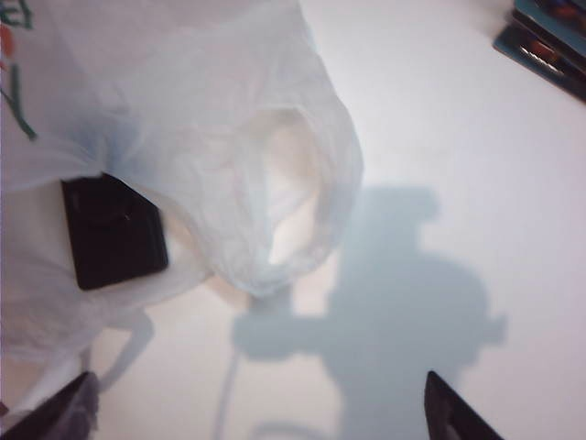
What is the distance between the camera and the bag at (181,71)?
[A] 114.4cm
[B] 31.1cm
[C] 59.7cm
[D] 16.3cm
[B]
Horizontal alignment with the bag at (181,71) requires moving which way, left or right?
[A] right
[B] left
[B]
To get the bag at (181,71) straight ahead of the gripper, up or down in its camera view?
[A] up
[B] down
[A]
